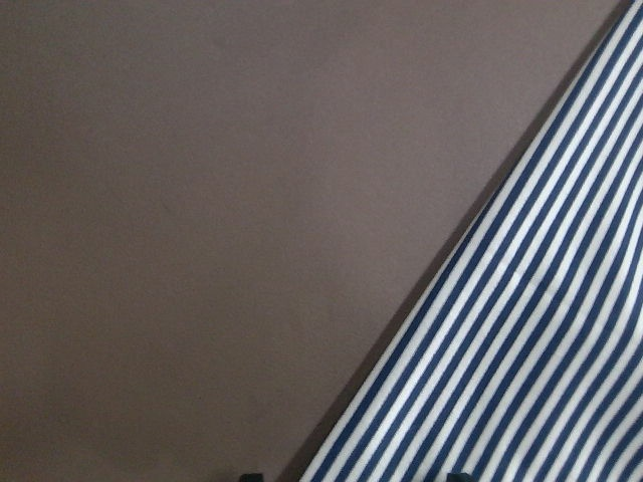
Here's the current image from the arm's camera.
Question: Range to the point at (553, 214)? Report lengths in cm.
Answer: 17.4

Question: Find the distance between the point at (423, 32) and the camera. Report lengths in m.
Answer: 0.183

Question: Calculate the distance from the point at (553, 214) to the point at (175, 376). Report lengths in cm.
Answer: 14.8

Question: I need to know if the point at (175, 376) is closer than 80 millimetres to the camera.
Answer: no

